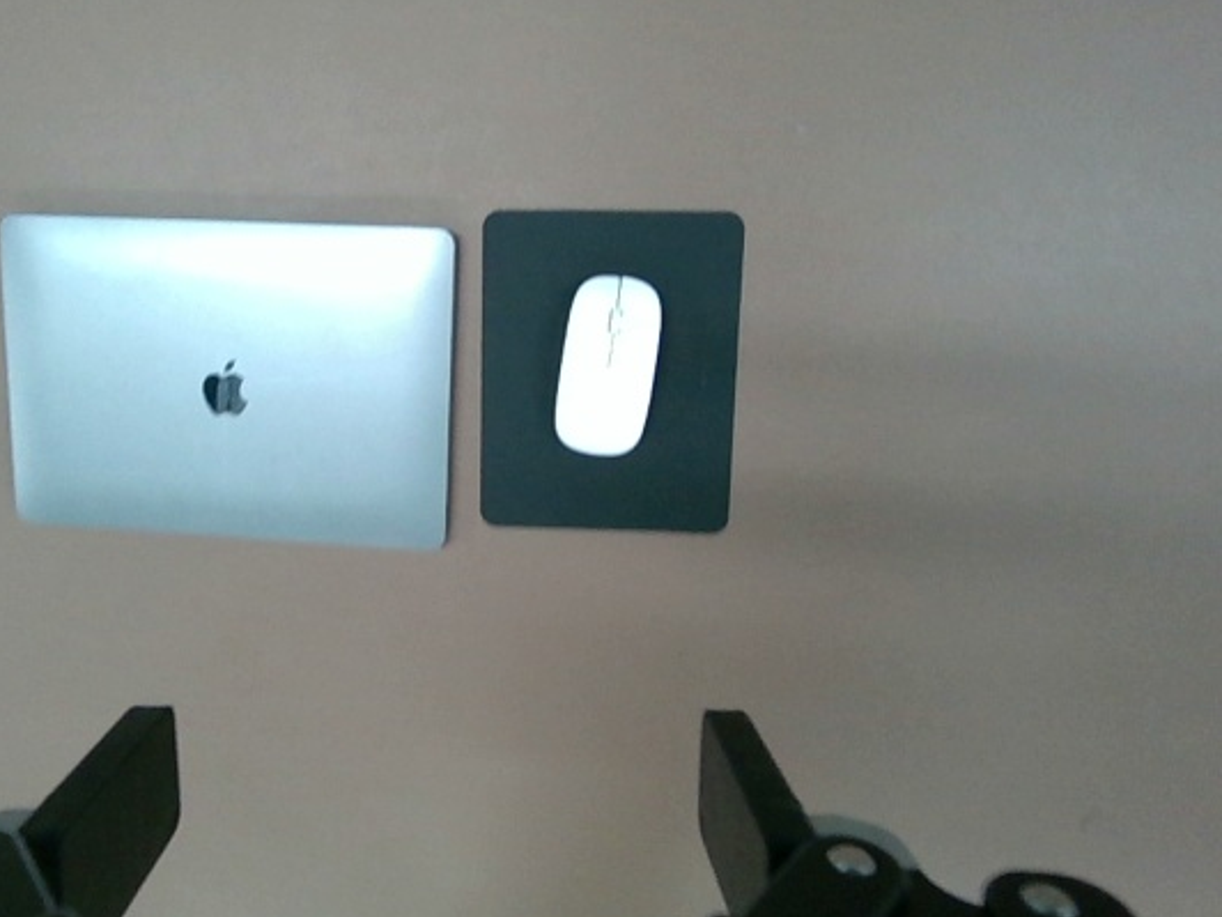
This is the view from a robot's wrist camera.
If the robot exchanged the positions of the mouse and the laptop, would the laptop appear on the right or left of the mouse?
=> right
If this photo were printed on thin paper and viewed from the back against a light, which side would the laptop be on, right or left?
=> right
